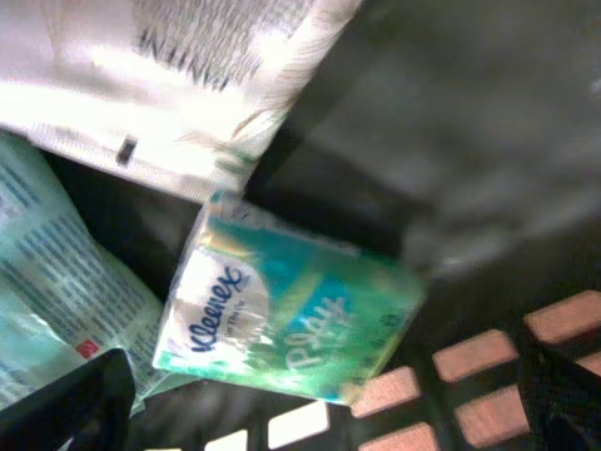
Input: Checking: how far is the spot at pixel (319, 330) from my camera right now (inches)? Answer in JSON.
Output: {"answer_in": 5.0}
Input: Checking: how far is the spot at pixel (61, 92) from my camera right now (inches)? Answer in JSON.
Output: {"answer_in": 3.8}
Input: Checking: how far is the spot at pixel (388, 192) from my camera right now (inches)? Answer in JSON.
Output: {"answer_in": 5.5}
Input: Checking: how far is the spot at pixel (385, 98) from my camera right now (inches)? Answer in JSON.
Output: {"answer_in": 4.9}
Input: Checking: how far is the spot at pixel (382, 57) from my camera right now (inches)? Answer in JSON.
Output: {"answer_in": 4.7}
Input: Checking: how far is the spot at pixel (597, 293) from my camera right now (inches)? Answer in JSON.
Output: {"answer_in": 5.3}
